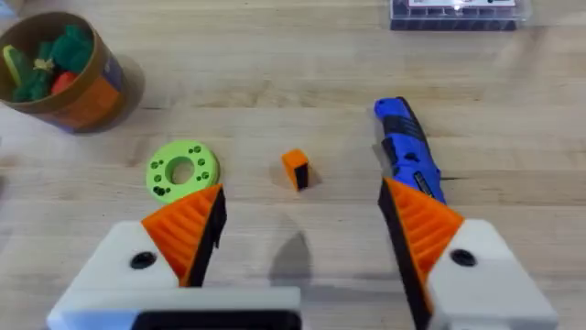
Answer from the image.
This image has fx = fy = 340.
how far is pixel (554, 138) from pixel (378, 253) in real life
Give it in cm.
28.0cm

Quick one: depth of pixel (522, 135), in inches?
17.4in

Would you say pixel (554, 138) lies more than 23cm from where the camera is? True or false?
True

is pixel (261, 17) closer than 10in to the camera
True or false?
False

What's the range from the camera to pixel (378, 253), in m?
0.399m

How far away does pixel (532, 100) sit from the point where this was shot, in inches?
18.0in

